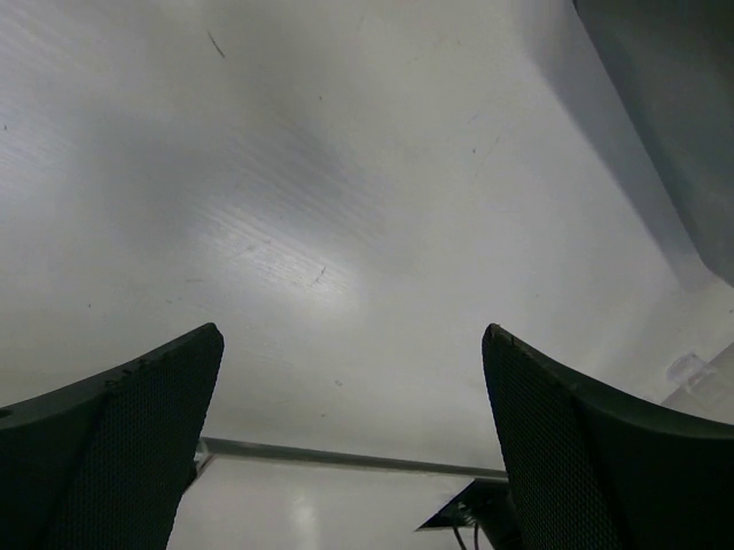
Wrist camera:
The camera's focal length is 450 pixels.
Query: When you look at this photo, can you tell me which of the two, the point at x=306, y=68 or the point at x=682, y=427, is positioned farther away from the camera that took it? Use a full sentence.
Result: Of the point at x=306, y=68 and the point at x=682, y=427, the one farther from the camera is the point at x=306, y=68.
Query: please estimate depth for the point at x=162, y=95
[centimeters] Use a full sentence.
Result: The scene depth at the point at x=162, y=95 is 19.8 centimeters.
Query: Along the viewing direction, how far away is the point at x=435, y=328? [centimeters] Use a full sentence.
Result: In camera coordinates, the point at x=435, y=328 has a depth of 38.4 centimeters.
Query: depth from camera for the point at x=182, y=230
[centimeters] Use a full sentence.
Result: Seen from the camera, the point at x=182, y=230 lies at a depth of 24.0 centimeters.
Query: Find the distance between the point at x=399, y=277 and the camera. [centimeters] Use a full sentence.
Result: The distance from the camera to the point at x=399, y=277 is 32.9 centimeters.
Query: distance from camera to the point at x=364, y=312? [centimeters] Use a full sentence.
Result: The estimated depth of the point at x=364, y=312 from the camera is 33.5 centimeters.
